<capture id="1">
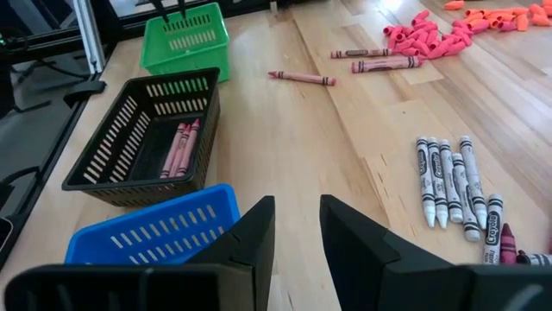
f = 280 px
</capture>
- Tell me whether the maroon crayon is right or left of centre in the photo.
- right
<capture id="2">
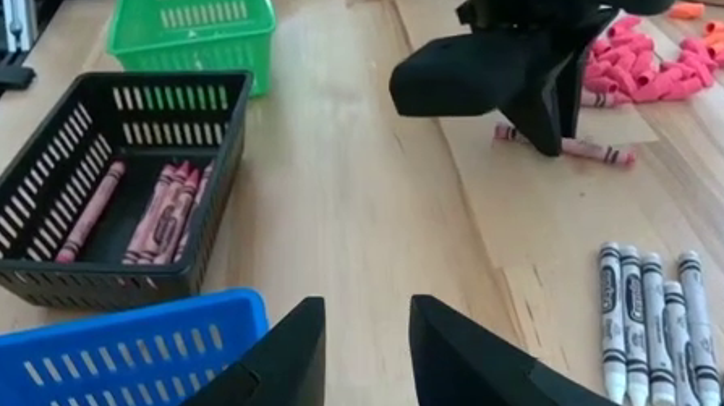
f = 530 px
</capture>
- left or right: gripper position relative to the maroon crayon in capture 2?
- right
